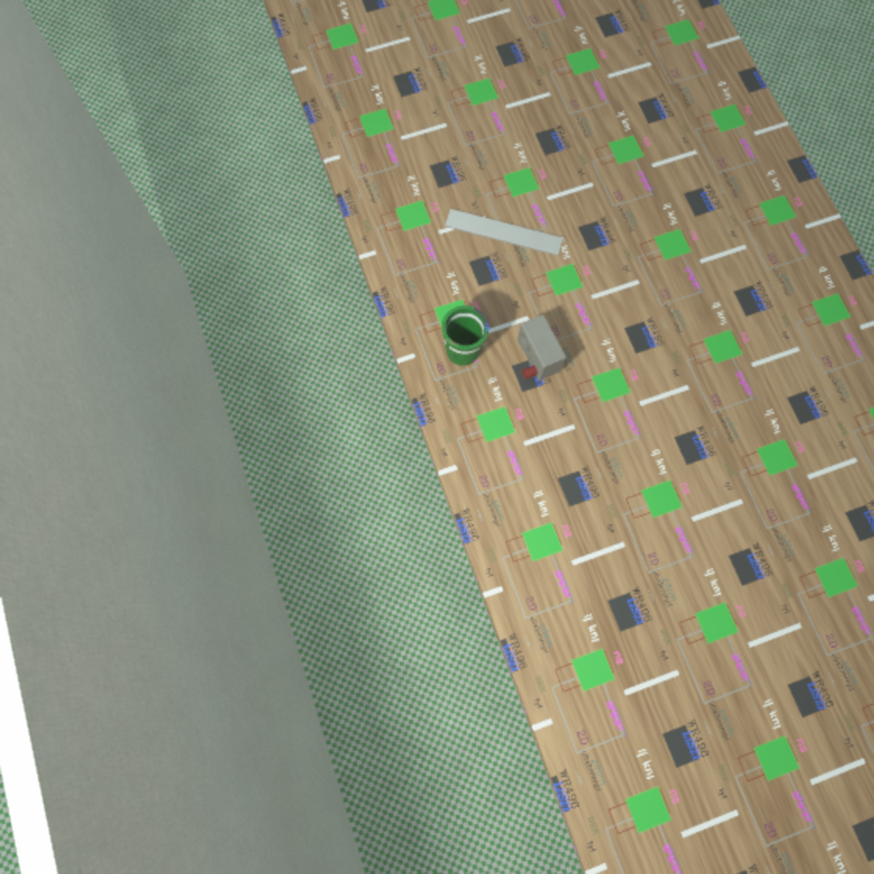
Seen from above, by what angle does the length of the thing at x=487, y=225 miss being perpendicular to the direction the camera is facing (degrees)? About 16°.
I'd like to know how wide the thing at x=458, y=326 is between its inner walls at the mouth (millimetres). About 48 millimeters.
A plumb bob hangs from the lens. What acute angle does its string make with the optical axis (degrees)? About 17°.
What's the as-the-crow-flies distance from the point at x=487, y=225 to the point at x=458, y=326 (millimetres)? About 169 millimeters.
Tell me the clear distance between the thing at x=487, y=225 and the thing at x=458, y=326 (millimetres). About 144 millimeters.
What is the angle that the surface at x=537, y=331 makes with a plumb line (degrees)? About 89°.
